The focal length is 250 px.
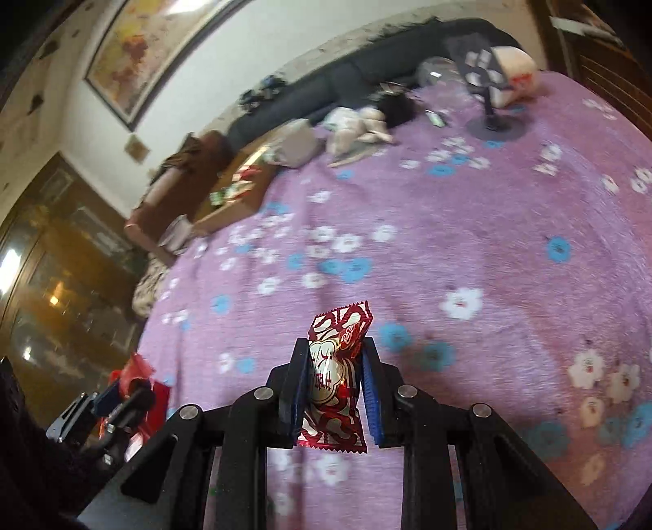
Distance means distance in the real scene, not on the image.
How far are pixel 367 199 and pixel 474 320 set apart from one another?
6.53 inches

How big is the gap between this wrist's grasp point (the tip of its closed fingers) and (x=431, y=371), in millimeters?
60

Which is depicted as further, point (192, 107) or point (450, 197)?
point (192, 107)

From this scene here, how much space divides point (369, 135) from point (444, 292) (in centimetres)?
25.6

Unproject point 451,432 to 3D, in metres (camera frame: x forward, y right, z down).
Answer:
(0.059, 0.036, 0.046)

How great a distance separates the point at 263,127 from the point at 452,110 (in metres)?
1.30

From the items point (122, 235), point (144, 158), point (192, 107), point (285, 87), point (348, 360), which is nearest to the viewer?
point (348, 360)

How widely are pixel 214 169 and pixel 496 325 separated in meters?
1.73

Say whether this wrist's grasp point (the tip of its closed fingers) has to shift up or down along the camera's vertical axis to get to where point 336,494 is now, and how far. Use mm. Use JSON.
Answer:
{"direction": "down", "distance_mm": 96}

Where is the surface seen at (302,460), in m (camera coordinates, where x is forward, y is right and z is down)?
(0.136, -0.020, 0.121)

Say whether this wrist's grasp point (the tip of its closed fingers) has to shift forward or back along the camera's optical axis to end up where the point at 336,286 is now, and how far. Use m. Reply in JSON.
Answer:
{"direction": "forward", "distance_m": 0.077}

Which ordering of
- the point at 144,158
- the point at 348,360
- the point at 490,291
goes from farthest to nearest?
the point at 144,158
the point at 490,291
the point at 348,360

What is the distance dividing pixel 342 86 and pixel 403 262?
4.113ft

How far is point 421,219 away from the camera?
20.1cm

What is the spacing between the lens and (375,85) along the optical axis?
37.17 inches

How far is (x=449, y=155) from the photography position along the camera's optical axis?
0.23 metres

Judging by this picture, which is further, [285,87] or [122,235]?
[122,235]

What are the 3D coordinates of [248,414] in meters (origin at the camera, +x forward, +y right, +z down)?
(0.064, -0.025, 0.040)

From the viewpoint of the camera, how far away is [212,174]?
140.3 cm

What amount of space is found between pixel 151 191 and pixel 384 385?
153.6cm

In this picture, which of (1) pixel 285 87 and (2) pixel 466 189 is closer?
(2) pixel 466 189

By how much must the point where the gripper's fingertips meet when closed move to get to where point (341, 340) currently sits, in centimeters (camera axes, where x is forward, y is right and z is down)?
(-2.9, 0.2, -1.2)

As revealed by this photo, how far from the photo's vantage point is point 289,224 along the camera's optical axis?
0.30 m

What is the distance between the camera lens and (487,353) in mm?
121

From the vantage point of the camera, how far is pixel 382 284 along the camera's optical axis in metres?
0.19

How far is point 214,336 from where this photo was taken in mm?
262

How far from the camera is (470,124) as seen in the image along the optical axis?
0.788ft
